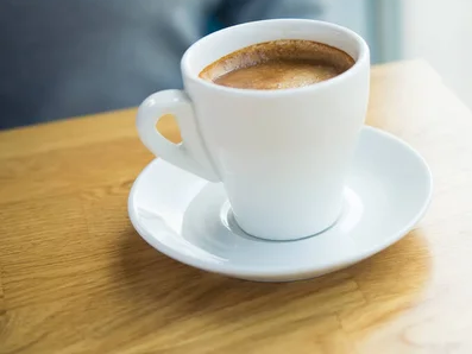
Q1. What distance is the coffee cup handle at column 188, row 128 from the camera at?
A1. About 58.1cm

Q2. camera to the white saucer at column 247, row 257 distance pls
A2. About 57.1cm

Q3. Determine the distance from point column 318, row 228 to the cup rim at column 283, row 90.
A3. About 7.9cm

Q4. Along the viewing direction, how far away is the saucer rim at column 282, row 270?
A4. About 54.5cm

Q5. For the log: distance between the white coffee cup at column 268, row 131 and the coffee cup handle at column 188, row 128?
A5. About 5.0cm

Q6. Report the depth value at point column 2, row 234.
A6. About 61.9cm

